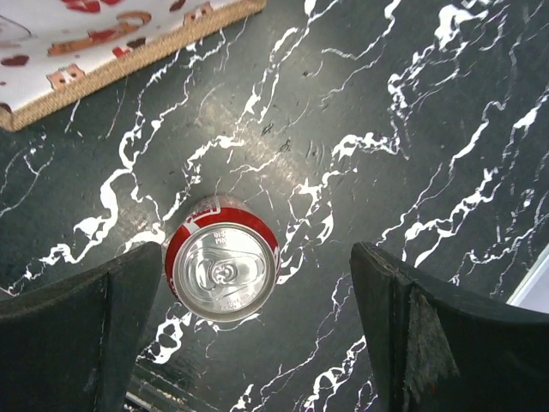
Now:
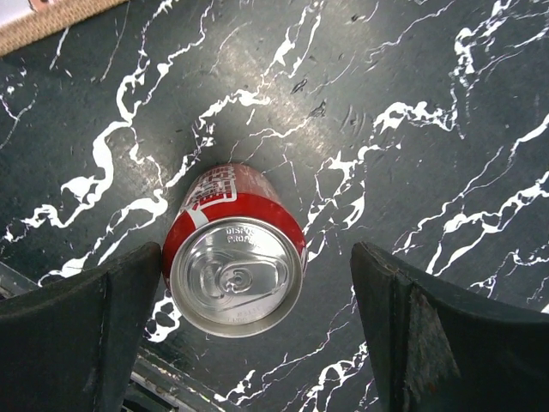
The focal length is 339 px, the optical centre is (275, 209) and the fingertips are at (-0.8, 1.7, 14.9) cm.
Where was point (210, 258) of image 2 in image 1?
[203, 257]
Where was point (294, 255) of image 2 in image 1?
[269, 252]
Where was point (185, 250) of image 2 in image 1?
[183, 253]
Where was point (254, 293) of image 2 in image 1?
[239, 283]
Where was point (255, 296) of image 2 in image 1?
[240, 286]
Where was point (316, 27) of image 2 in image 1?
[276, 83]
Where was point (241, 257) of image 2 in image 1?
[227, 254]
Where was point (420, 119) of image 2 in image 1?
[370, 147]
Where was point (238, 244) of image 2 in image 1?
[224, 244]
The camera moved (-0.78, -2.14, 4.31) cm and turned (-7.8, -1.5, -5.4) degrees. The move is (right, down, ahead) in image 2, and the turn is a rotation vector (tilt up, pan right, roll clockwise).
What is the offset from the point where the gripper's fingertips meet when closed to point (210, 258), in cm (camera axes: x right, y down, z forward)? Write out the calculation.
Match in image 1: (203, 257)
Lens distortion: small
Corrected for the turn = (203, 257) rotated by (7.8, 1.5, 5.4) degrees = (211, 204)
Parallax in y = 204 - 258 = -54 px
Pixels from centre = 204 - 209 = -5 px
Depth = (focal length * move down - pixels from centre * move ahead) / parallax = (339 * (-2.14) - (-5) * 4.31) / (-54) = (-725.46 - (-21.55)) / (-54) = -703.91 / (-54) = 13.0 cm
Right of the camera = (x - centre x) * depth / focal length = (210 - 275) * 13.0 / 339 = -2.5 cm
Down from the camera = (y - centre y) * depth / focal length = (258 - 209) * 13.0 / 339 = 1.9 cm
From the fingertips = (right, down, depth) - fingertips = (-2.5, 1.9, 13.0) - (-0.8, 1.7, 14.9) = (-1.7, 0.2, -1.9) cm
Between the fingers? maybe
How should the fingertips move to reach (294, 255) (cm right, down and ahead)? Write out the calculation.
Match in image 1: (269, 252)
Lens distortion: small
Corrected for the turn = (269, 252) rotated by (7.8, 1.5, 5.4) degrees = (276, 205)
Parallax in y = 205 - 255 = -50 px
Pixels from centre = 205 - 209 = -4 px
Depth = (focal length * move down - pixels from centre * move ahead) / parallax = (339 * (-2.14) - (-4) * 4.31) / (-50) = (-725.46 - (-17.24)) / (-50) = -708.22 / (-50) = 14.2 cm
Right of the camera = (x - centre x) * depth / focal length = (294 - 275) * 14.2 / 339 = 0.8 cm
Down from the camera = (y - centre y) * depth / focal length = (255 - 209) * 14.2 / 339 = 1.9 cm
From the fingertips = (right, down, depth) - fingertips = (0.8, 1.9, 14.2) - (-0.8, 1.7, 14.9) = (1.6, 0.2, -0.7) cm
Between the fingers? yes
